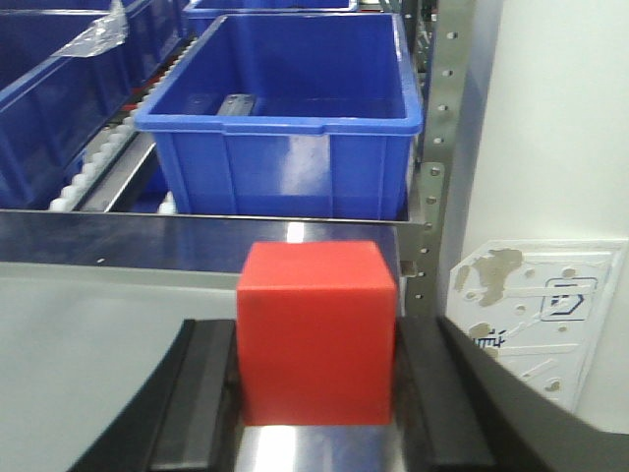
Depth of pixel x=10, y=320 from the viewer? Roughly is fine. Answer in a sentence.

The camera sees pixel x=10, y=320 at a depth of 48 centimetres.

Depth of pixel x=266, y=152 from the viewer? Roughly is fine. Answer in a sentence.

The camera sees pixel x=266, y=152 at a depth of 61 centimetres.

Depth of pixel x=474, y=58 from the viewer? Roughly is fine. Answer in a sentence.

The camera sees pixel x=474, y=58 at a depth of 85 centimetres.

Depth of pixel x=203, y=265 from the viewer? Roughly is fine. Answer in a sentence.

The camera sees pixel x=203, y=265 at a depth of 56 centimetres.

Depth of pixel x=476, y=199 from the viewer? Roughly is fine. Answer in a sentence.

The camera sees pixel x=476, y=199 at a depth of 87 centimetres.

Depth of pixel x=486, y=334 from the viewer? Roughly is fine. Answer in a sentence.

The camera sees pixel x=486, y=334 at a depth of 97 centimetres.

